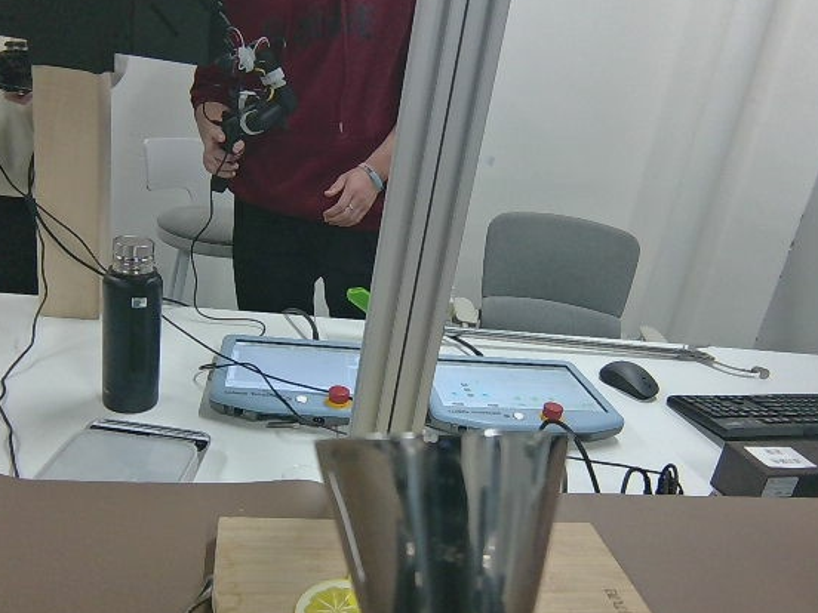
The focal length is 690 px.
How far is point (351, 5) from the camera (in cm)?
141.6
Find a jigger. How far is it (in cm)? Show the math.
Location: (442, 517)
Edges: (344, 553), (544, 553)
Apparent span = 544 - 344 = 200 px
Physical span ~ 3.8 cm
Distance = focal length * physical span / apparent span = 690 * 3.8 / 200 = 13.1 cm
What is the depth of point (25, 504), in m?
0.556
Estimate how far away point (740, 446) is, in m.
0.934
